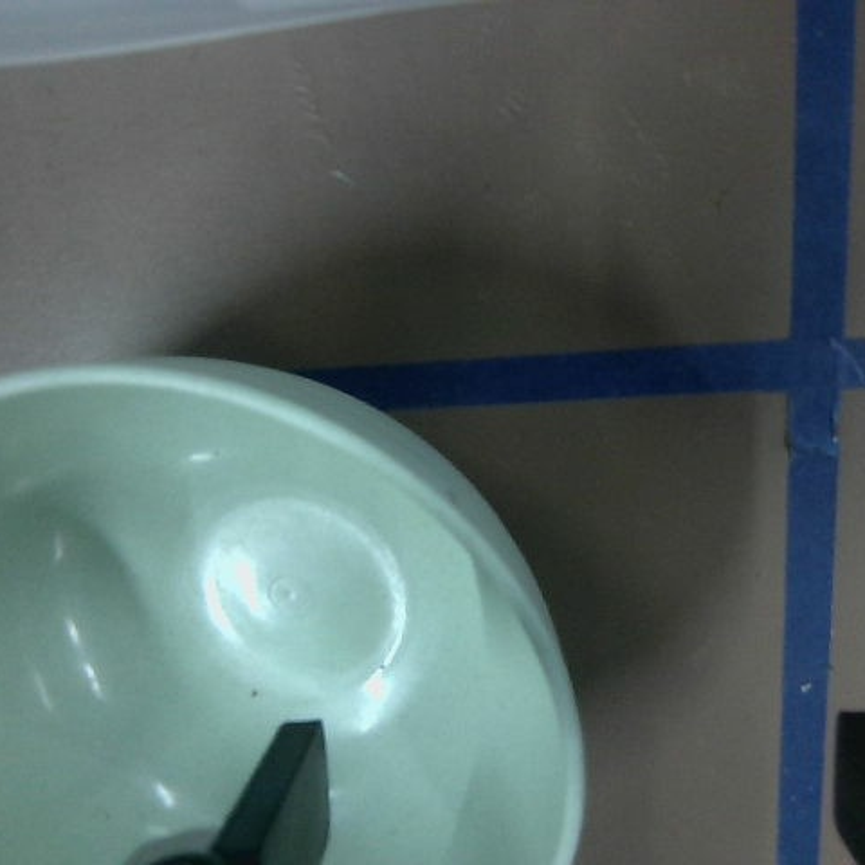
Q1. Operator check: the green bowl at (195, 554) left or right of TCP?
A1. left

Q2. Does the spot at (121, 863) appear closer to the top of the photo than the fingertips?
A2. no

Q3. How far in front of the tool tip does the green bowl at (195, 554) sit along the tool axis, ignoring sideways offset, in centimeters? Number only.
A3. 2.9

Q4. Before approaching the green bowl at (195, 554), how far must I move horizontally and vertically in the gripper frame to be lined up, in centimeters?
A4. left: 8.2, then up: 2.8

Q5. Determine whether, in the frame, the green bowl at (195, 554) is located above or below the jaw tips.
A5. above

